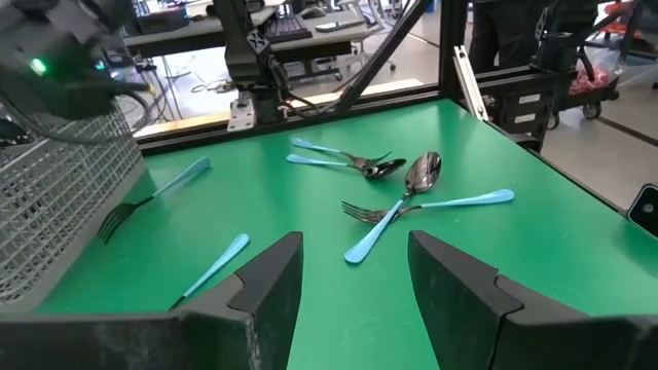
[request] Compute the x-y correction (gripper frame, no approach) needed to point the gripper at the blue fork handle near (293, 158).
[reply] Left 0.073 m; down 0.083 m.
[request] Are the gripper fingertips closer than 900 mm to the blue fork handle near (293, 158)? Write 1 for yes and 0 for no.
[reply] 1
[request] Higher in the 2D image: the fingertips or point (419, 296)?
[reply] The fingertips.
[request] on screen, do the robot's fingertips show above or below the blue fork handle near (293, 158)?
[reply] Below.
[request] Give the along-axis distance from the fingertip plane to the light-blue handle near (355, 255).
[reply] 0.204 m.
